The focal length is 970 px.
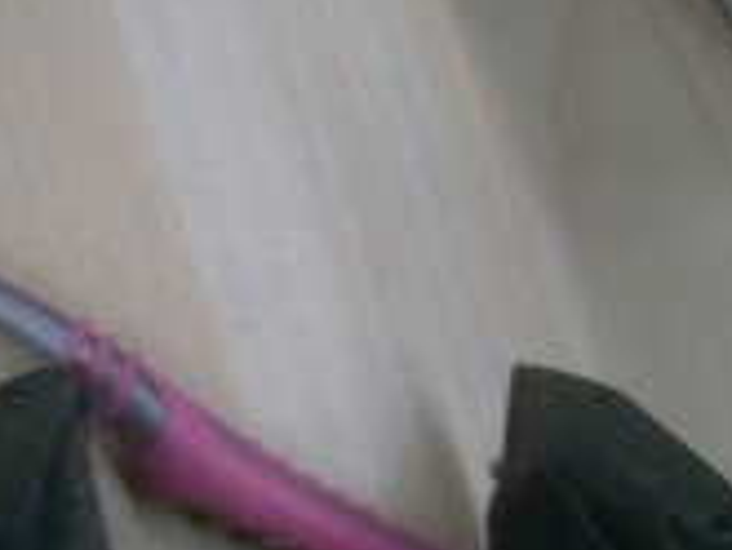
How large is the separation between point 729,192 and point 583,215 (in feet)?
0.072

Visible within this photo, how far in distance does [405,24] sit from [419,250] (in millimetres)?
33

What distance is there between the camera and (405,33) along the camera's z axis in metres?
0.138

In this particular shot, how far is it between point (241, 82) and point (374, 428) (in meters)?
0.049

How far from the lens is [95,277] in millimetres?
116

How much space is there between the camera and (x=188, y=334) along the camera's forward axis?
0.117 meters

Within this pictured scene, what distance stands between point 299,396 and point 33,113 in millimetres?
49

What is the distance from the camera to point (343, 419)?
119mm

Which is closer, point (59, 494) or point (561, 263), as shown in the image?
point (59, 494)

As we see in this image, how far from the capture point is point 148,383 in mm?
105

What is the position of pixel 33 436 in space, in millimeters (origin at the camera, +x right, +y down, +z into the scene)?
(-27, 13, 75)

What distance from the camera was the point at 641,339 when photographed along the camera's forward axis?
0.133m

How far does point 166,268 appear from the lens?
119mm

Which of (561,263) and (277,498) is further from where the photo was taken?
(561,263)

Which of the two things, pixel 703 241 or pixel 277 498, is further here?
pixel 703 241

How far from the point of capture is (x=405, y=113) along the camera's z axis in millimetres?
134

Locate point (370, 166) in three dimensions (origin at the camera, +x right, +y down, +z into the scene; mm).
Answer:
(0, -14, 130)

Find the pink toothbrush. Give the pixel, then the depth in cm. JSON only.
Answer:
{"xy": [228, 476], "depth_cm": 10.7}
